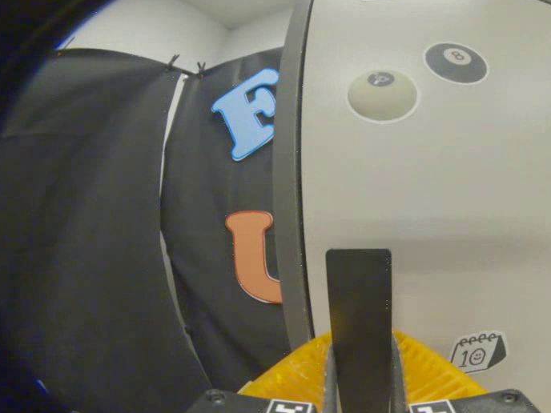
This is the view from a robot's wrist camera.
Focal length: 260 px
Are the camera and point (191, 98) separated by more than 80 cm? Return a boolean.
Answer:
true
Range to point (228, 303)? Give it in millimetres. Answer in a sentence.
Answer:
Looking through the camera, point (228, 303) is about 995 mm away.
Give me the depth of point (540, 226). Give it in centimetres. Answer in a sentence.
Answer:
The range from the camera to point (540, 226) is 10.1 cm.
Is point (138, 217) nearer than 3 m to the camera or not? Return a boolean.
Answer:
true
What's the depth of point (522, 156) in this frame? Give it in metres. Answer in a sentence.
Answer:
In camera coordinates, point (522, 156) has a depth of 0.110 m.
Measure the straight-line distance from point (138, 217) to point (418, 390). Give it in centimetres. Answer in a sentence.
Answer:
As the crow flies, point (138, 217) to point (418, 390) is 117.6 cm.
